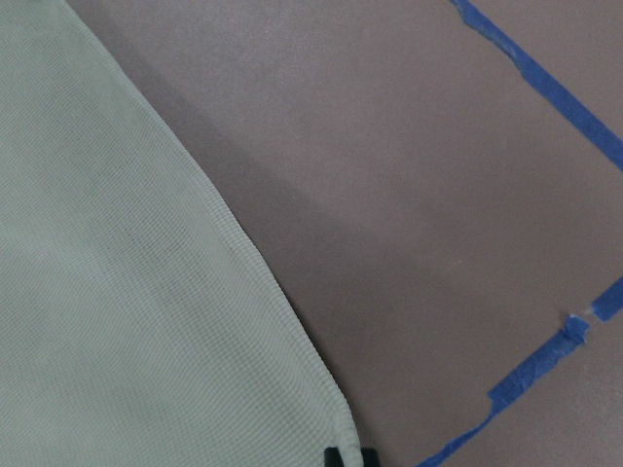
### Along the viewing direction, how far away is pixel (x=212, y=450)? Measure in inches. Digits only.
8.0

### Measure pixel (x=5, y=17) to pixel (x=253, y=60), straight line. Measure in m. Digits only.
0.158

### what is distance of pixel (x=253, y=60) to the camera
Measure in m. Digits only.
0.241

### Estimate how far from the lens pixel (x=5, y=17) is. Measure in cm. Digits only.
26.6

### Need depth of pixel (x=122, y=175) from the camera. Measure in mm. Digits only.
241

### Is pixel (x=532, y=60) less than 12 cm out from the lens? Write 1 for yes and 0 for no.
0

